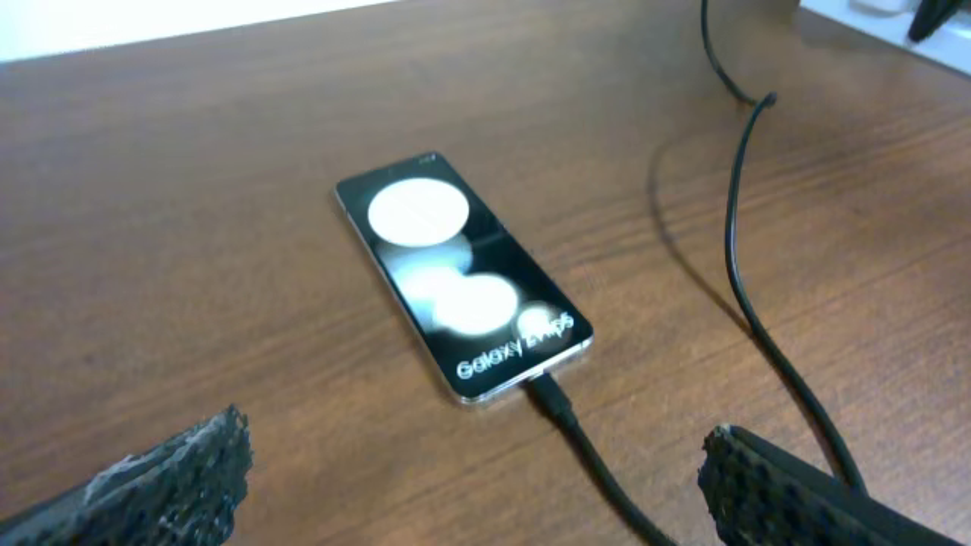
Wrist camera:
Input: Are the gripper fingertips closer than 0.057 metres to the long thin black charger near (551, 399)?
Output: No
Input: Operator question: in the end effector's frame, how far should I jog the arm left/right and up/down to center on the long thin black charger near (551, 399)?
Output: 0.028 metres to the right, 0.064 metres down
